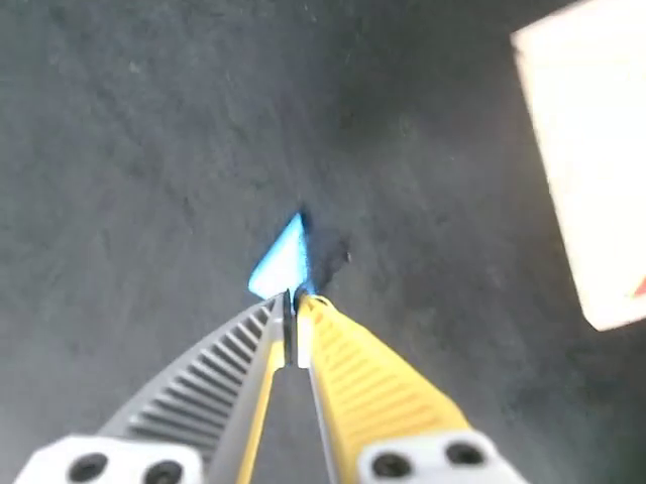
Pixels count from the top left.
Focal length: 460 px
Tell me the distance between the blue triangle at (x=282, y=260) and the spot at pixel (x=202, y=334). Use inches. 2.1 inches
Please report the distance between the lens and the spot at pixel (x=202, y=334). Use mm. 196 millimeters
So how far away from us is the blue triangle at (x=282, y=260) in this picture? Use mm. 173 millimeters
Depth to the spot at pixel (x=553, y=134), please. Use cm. 15.6 centimeters
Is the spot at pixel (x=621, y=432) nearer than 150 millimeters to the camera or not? no
